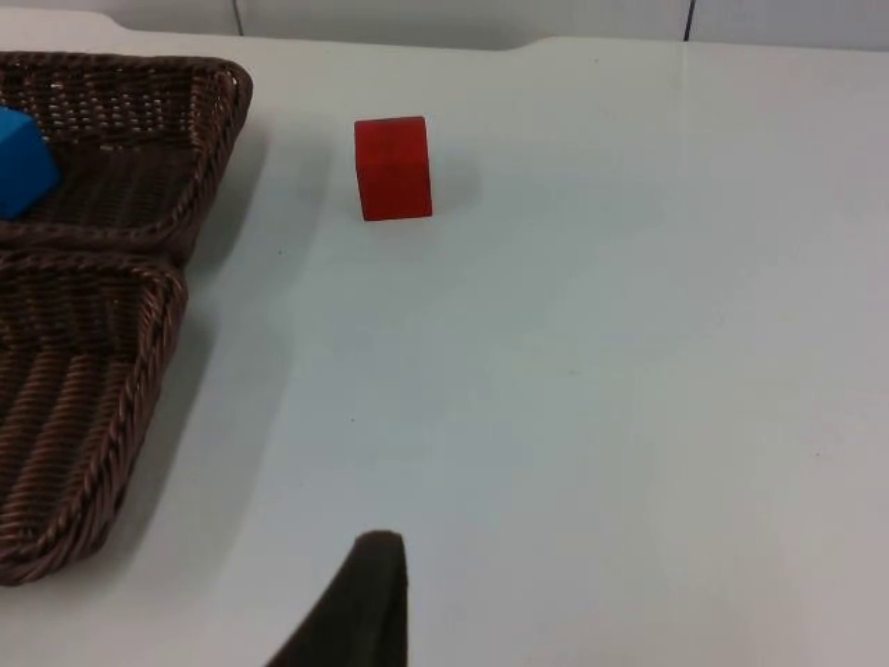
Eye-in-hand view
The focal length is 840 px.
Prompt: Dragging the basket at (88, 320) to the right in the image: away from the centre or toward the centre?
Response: toward the centre

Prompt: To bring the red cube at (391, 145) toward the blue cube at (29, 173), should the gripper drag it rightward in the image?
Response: no

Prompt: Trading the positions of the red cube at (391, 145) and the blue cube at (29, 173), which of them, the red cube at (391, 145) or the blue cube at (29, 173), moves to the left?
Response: the red cube

